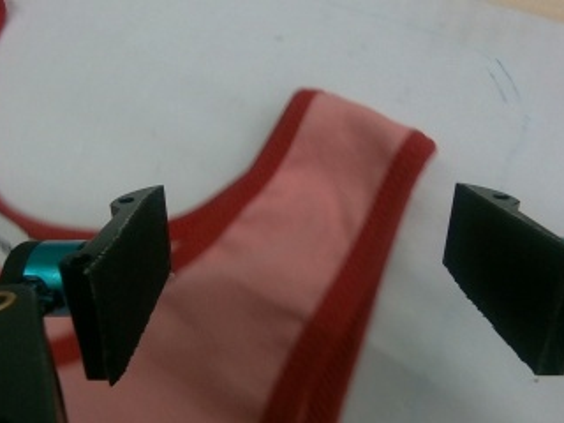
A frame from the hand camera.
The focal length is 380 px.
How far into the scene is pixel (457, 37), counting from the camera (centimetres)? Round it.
16cm.
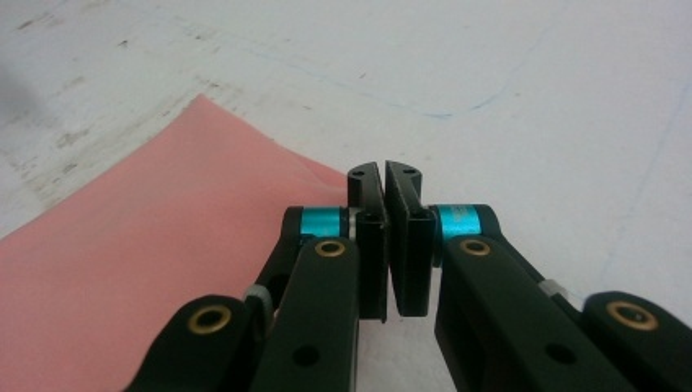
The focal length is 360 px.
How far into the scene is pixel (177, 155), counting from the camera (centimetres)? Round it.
19cm.
